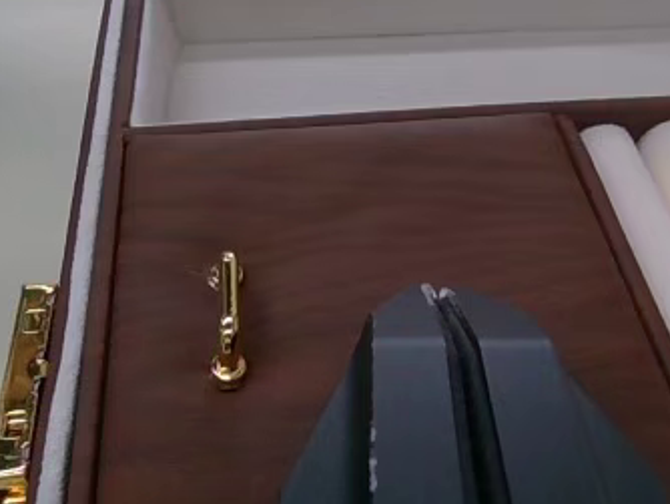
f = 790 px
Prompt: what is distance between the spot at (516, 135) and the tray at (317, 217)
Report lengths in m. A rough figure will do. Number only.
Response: 0.04

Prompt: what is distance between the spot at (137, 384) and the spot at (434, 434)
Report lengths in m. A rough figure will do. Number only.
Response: 0.05

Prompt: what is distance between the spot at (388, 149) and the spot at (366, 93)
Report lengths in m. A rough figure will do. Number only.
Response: 0.05

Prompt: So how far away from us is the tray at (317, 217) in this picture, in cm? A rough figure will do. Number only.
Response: 13

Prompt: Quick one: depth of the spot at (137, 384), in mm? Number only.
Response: 106

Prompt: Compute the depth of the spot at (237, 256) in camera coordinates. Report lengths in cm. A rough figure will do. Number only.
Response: 12

